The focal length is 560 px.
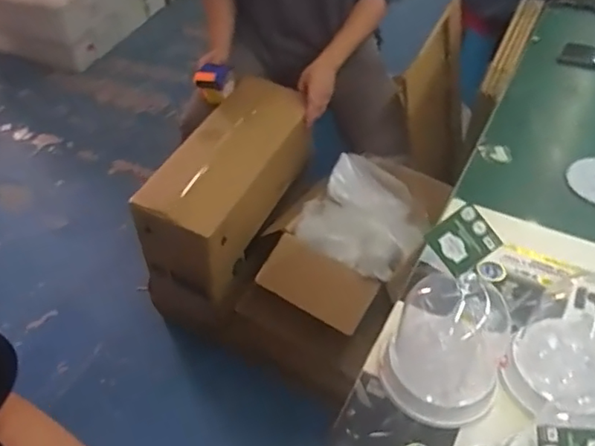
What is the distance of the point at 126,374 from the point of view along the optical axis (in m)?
1.60

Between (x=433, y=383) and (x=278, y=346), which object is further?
(x=278, y=346)

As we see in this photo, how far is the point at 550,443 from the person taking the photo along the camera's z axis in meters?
0.55

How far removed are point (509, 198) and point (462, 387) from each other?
60.9cm

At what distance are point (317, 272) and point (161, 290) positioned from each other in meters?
0.53

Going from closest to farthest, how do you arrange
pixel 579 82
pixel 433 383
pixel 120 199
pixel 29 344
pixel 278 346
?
1. pixel 433 383
2. pixel 579 82
3. pixel 278 346
4. pixel 29 344
5. pixel 120 199

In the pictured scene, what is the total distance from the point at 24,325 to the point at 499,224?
4.745ft

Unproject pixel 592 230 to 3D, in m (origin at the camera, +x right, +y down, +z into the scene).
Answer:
(0.559, 0.013, 1.117)

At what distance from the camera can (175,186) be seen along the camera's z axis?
1.28m

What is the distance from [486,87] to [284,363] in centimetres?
83.2

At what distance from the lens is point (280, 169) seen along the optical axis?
1.35 metres

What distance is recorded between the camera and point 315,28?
1.62 meters

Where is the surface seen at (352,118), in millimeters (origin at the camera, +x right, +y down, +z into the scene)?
(197, -376, 2043)

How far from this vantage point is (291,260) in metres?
1.29

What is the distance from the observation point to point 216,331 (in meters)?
1.56

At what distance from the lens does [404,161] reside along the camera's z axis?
1448 mm

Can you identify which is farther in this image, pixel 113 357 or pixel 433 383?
pixel 113 357

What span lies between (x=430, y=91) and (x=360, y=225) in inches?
15.70

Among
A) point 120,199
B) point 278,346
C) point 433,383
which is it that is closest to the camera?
point 433,383

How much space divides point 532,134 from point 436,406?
71.4 cm

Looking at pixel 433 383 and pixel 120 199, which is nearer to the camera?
pixel 433 383

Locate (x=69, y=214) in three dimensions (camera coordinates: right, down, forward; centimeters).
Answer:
(-87.5, -3.3, 210.1)

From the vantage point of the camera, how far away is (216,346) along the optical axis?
156.0cm
